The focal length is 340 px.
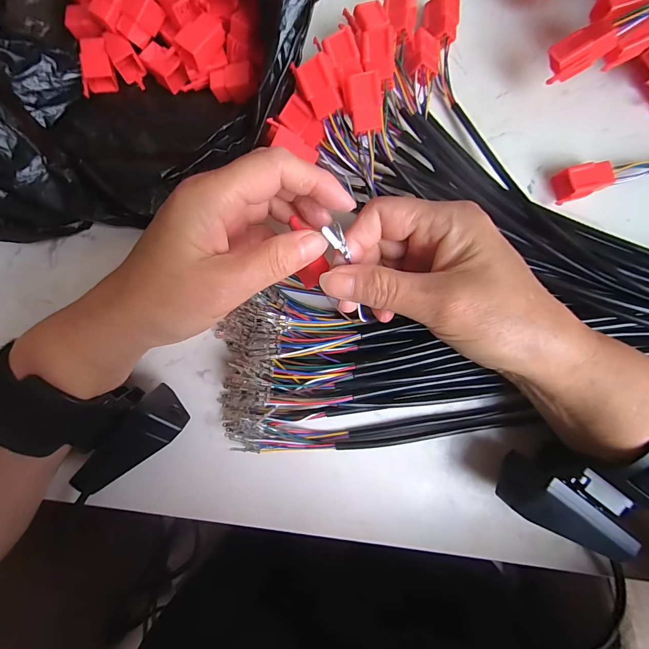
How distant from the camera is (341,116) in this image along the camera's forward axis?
0.201 meters

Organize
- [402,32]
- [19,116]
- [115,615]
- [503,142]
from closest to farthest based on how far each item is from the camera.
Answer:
[19,116], [402,32], [503,142], [115,615]

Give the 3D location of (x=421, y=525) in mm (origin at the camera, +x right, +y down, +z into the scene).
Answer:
(61, 130, 235)

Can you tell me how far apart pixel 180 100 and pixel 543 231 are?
270 millimetres

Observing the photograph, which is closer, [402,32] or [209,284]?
[209,284]

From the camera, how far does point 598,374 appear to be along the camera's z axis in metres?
0.165

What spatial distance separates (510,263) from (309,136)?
5.59 inches

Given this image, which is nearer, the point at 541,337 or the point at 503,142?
the point at 541,337

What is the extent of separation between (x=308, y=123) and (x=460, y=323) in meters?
0.153

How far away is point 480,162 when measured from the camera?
9.44 inches

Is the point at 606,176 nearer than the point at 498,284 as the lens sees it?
No

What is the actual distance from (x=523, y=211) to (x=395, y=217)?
10.8 centimetres

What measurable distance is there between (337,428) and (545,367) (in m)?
0.125

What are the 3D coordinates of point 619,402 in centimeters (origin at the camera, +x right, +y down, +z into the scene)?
(13.1, 3.5, 16.7)

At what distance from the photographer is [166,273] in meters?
0.145

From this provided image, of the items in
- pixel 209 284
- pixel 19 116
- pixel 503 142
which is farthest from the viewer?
pixel 503 142

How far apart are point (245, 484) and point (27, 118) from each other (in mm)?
269

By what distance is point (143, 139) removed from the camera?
24.0 cm

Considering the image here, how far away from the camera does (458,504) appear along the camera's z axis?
9.39 inches

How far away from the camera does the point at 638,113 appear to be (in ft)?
0.846

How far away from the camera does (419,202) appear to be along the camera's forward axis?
170mm

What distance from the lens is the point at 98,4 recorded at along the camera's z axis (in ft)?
0.695

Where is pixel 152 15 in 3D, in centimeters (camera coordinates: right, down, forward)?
(-12.1, -21.7, 22.3)
